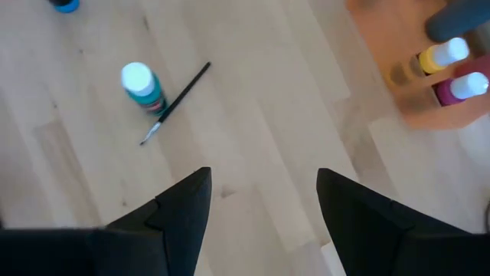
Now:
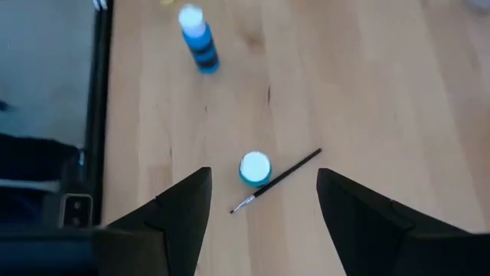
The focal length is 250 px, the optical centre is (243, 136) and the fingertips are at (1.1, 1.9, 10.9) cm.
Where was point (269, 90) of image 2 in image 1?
[145, 18]
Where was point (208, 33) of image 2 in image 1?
out of view
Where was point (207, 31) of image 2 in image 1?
out of view
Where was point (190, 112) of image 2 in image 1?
[63, 58]
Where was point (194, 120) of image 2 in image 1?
[72, 66]
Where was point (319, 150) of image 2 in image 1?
[208, 64]
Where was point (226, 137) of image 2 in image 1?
[113, 75]
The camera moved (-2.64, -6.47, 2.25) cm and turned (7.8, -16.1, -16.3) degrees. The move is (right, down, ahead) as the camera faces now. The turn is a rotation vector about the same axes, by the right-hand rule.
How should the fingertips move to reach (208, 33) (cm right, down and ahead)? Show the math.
Match in image 1: out of view, so can't triangulate
Estimated depth ≈ 29.2 cm
Right of the camera = (x - centre x) × depth / focal length = (208 - 243) × 29.2 / 250 = -4.1 cm
Down from the camera = (y - centre y) × depth / focal length = (33 - 136) × 29.2 / 250 = -12.0 cm
Offset = (right, down, depth) - fingertips = (-4.1, -12.0, 29.2) - (1.1, 1.9, 10.9) = (-5.2, -13.9, 18.3) cm
Would closing now pinch that exact spot? no
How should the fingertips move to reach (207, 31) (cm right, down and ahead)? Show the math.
Match in image 1: out of view, so can't triangulate
Estimated depth ≈ 28.9 cm
Right of the camera = (x - centre x) × depth / focal length = (207 - 243) × 28.9 / 250 = -4.2 cm
Down from the camera = (y - centre y) × depth / focal length = (31 - 136) × 28.9 / 250 = -12.1 cm
Offset = (right, down, depth) - fingertips = (-4.2, -12.1, 28.9) - (1.1, 1.9, 10.9) = (-5.3, -14.0, 18.0) cm
Would closing now pinch that exact spot? no
